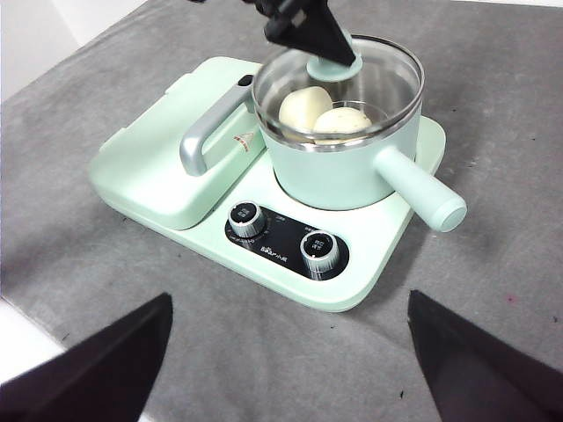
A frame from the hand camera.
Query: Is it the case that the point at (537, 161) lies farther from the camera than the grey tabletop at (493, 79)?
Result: no
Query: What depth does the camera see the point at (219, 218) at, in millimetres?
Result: approximately 414 millimetres
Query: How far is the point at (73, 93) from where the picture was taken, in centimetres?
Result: approximately 75.3 centimetres
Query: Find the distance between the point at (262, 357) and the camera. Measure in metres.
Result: approximately 0.371 metres
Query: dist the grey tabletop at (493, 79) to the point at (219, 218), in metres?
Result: approximately 0.427 metres
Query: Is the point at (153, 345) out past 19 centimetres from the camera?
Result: no
